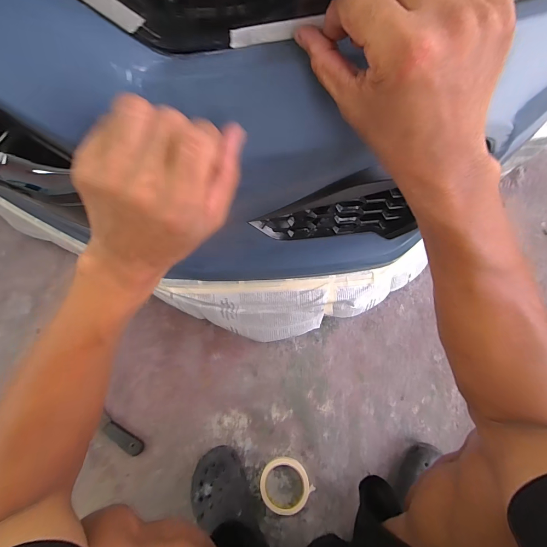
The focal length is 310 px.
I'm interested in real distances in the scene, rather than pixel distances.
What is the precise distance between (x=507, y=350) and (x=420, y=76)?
20.3 centimetres

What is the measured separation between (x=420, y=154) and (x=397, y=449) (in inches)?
26.99

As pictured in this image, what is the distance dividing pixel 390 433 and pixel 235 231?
0.555 metres

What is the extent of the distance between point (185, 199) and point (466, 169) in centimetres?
17.8

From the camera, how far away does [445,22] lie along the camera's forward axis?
0.148 m

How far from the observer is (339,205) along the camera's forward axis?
1.637 feet

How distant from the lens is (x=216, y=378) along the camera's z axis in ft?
2.381

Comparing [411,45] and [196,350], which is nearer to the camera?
[411,45]

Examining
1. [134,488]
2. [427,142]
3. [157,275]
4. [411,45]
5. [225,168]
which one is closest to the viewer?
[411,45]

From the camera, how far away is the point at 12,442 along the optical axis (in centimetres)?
22.9

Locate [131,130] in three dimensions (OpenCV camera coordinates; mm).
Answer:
(-84, -84, 182)

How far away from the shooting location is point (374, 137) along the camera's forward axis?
19.7cm

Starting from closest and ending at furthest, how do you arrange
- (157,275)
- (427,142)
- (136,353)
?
(427,142), (157,275), (136,353)

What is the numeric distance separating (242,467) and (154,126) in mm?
704

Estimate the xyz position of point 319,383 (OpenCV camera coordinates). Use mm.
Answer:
(106, 254, 711)

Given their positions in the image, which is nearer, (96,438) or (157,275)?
(157,275)

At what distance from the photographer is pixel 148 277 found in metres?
0.238

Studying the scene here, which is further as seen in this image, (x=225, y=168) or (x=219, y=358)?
(x=219, y=358)

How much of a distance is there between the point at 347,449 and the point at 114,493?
509 mm

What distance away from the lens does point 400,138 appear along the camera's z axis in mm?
185

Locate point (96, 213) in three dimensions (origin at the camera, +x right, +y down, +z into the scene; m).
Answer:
(-0.118, -0.040, 0.203)

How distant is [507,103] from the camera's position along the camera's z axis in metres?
0.269

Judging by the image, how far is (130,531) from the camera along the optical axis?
29.7 centimetres
